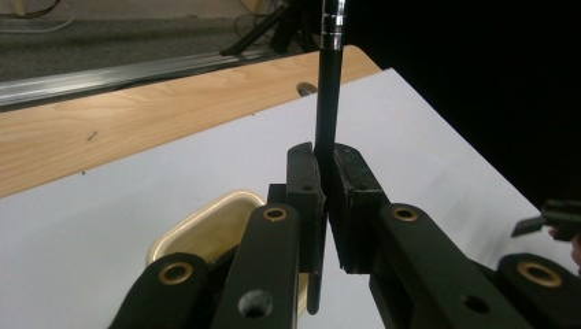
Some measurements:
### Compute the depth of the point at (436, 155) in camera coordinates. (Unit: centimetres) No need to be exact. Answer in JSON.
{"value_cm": 52}

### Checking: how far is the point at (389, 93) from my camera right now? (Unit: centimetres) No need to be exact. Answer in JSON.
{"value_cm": 58}

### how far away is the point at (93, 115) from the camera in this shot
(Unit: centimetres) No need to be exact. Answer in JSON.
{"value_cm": 32}

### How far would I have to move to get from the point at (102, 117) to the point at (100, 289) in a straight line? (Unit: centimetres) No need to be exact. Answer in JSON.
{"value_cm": 19}

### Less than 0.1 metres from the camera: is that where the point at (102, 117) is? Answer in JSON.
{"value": false}

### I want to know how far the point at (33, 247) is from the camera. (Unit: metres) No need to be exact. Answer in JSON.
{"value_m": 0.22}

